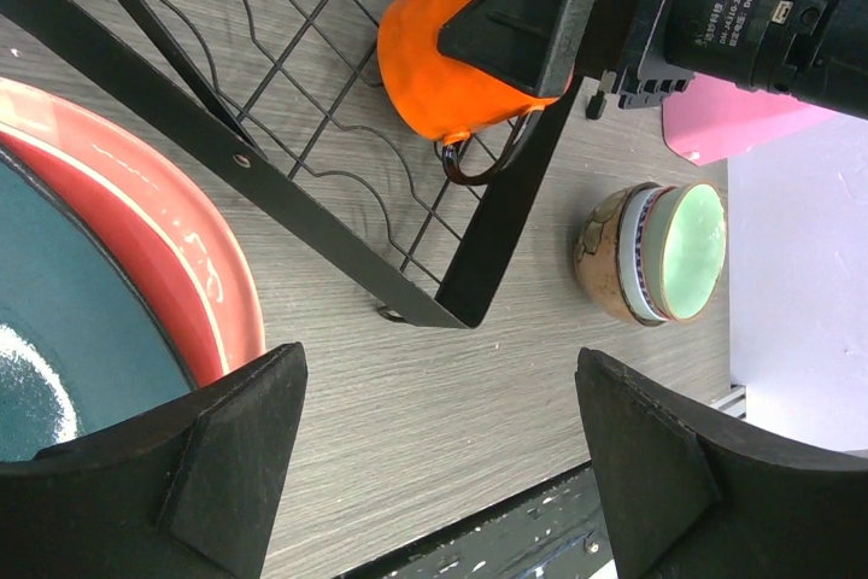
Which way is the round dark teal plate at (9, 350), left or right of the gripper jaws?
Answer:
left
Side of the reddish plate at (142, 228) with respect to the end effector: left or right?
Answer:
left
how far forward must the claw go to be level with the round dark teal plate at (9, 350)
Answer:
1.0 centimetres
